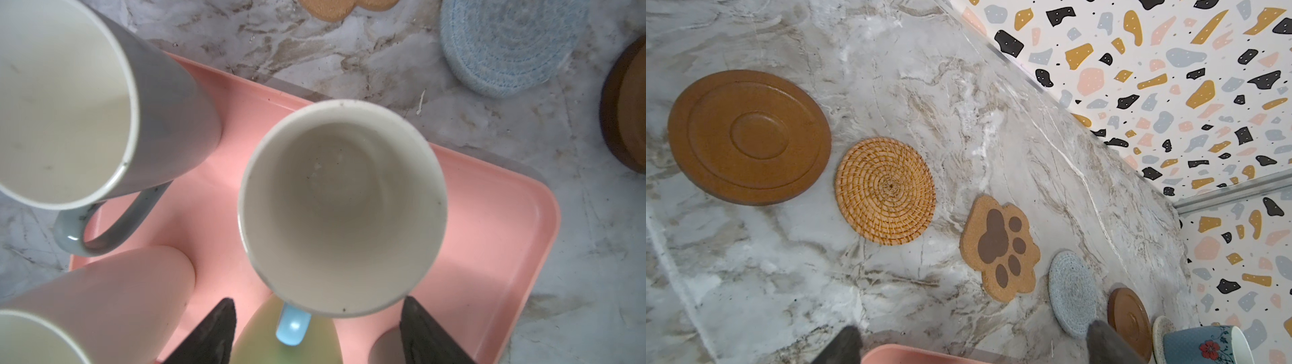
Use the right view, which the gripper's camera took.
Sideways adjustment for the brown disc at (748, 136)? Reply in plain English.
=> Lining my fingers up with the brown disc at (748, 136) takes a sideways move of 179mm left.
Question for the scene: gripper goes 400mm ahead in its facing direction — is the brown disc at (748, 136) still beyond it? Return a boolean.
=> false
